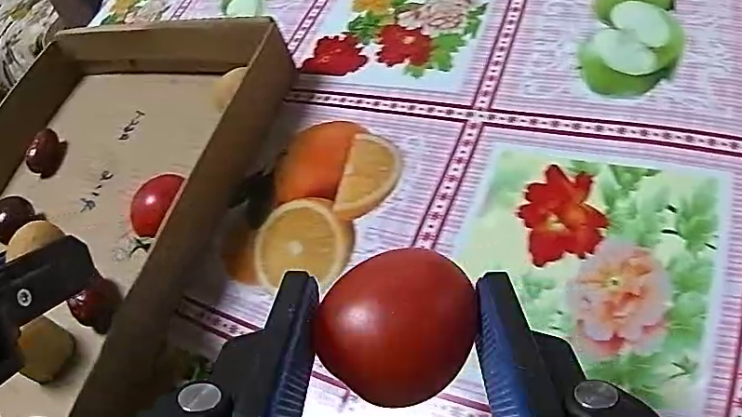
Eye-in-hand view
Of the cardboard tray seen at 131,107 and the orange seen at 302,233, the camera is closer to the orange.
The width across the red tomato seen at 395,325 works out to 3 centimeters.
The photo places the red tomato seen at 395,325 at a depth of 10 centimeters.
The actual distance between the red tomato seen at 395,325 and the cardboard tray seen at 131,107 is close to 28 centimeters.
